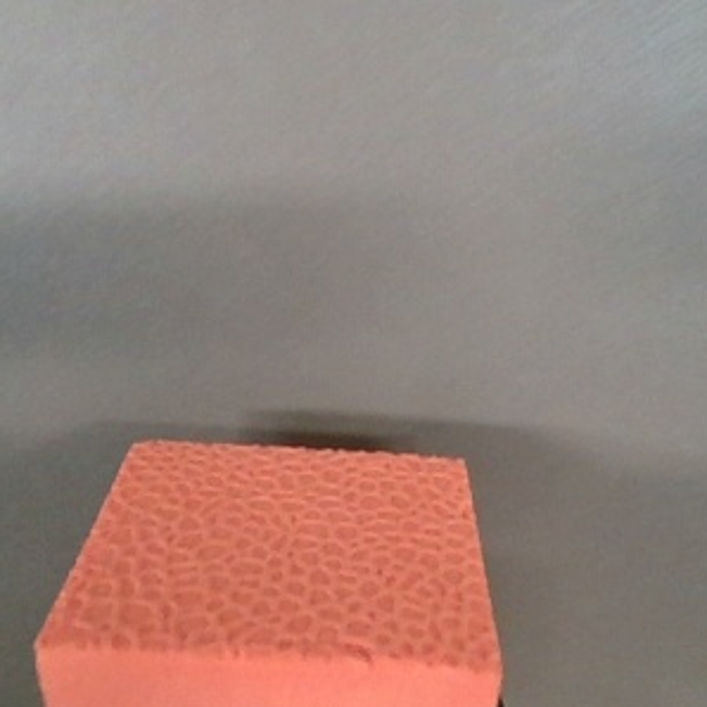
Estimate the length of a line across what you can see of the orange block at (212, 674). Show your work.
Physical size ~ 5.7 cm
Opposite edges: (39, 674), (499, 674)
Size in pixels = 499 - 39 = 460 px
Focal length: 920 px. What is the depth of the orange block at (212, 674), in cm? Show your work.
Depth = focal length * physical size / size in pixels = 920 * 5.7 / 460 = 11.4 cm
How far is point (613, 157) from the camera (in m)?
0.17
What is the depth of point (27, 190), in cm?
18.3
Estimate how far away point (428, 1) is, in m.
0.17
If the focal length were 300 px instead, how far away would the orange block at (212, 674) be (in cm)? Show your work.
Depth = focal length * physical size / size in pixels = 300 * 5.7 / 460 = 3.7 cm
